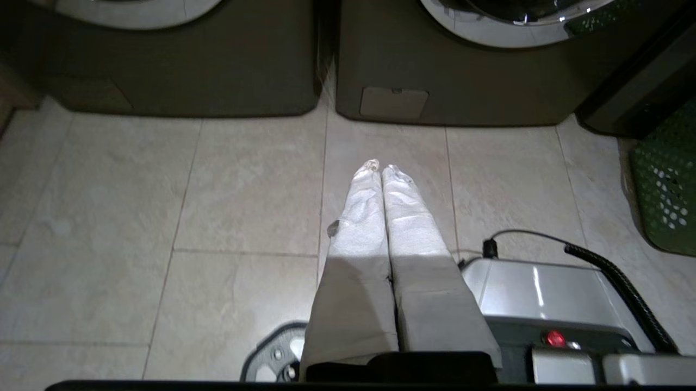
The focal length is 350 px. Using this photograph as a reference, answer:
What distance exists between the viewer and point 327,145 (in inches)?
37.73

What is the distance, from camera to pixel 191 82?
835 mm

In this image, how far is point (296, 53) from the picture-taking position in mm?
789

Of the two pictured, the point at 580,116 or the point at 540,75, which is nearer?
the point at 540,75

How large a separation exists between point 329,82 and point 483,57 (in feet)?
1.398

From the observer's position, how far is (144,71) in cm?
80.1

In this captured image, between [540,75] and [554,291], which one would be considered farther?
[540,75]

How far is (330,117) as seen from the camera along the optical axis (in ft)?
3.255

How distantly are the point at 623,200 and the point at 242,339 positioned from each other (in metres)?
1.020

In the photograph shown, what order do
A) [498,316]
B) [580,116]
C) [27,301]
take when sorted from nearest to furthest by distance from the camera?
[498,316]
[27,301]
[580,116]

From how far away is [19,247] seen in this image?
810mm

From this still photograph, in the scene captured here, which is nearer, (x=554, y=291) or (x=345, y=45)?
(x=554, y=291)

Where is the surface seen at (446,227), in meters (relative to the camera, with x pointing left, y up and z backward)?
(-0.244, -0.067, -0.882)

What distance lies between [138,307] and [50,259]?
0.792 ft

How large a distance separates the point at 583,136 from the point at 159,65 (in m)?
1.129

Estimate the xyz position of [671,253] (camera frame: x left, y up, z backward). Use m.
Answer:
(-0.811, -0.135, -0.885)

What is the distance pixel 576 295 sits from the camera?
57.8 cm

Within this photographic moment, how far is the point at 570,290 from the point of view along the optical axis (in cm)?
58.1

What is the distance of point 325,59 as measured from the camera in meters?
0.932

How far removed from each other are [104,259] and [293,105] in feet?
1.894

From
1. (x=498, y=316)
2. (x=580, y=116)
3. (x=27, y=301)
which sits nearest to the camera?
(x=498, y=316)

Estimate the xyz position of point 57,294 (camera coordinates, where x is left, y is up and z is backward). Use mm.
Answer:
(629, -206, -774)

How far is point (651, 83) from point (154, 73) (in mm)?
1161
